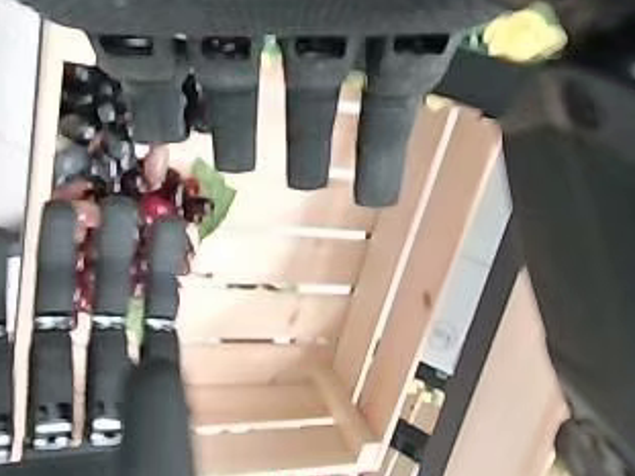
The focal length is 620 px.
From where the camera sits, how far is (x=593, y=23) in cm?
6.2

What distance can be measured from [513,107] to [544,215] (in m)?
0.013

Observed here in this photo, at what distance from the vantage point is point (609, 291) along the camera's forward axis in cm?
7.2

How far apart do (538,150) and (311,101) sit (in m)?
0.083

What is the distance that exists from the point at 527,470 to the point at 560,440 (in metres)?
0.252

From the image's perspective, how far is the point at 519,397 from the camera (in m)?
0.324

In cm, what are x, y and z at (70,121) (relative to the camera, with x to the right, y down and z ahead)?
(-17.8, -8.4, 43.1)

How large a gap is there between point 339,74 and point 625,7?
77 millimetres

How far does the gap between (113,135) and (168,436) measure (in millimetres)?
325

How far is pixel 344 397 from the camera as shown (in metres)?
0.505

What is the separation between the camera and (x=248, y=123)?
0.161 meters

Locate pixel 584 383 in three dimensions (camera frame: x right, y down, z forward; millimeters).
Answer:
(33, 18, 82)

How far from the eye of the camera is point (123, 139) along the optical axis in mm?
444

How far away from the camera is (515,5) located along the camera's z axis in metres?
0.067

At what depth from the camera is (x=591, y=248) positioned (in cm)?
7.1

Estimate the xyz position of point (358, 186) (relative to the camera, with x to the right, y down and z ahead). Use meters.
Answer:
(0.011, -0.015, 0.174)

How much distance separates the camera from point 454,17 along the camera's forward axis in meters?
0.079
